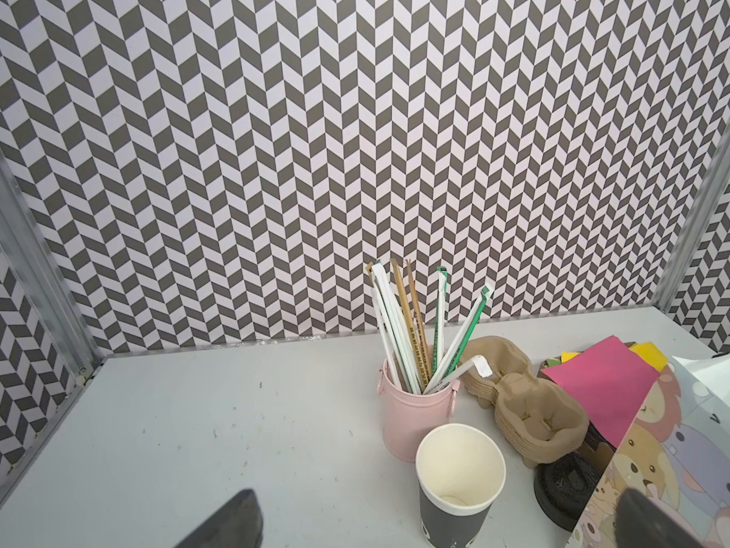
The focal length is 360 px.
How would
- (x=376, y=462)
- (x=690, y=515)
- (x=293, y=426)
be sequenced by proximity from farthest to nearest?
(x=293, y=426)
(x=376, y=462)
(x=690, y=515)

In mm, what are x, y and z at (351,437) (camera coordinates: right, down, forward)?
(-16, 215, 489)

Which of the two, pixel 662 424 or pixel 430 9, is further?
pixel 430 9

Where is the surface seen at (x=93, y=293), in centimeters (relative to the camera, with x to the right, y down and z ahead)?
(-42.2, 3.6, 65.4)

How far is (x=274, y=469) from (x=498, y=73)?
636 mm

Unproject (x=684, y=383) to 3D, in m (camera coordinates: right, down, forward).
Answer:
(0.207, 0.065, 0.193)

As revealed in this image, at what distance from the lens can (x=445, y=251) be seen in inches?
26.57

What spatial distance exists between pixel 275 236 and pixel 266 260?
46mm

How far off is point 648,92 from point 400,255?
531mm

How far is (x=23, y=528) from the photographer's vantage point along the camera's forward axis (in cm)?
43.1

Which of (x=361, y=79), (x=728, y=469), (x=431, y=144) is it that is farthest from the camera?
(x=431, y=144)

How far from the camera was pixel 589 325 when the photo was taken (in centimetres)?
69.5

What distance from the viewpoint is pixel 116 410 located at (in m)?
0.563

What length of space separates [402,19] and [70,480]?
696 mm

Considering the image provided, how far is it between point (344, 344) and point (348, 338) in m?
0.014

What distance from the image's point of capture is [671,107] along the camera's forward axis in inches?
23.92

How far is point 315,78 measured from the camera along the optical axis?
0.551 m

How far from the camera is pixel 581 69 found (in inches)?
22.45

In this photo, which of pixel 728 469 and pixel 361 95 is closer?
pixel 728 469

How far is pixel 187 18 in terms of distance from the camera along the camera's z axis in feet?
1.695

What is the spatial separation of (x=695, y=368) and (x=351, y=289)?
1.788 feet

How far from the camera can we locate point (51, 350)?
64.8 cm
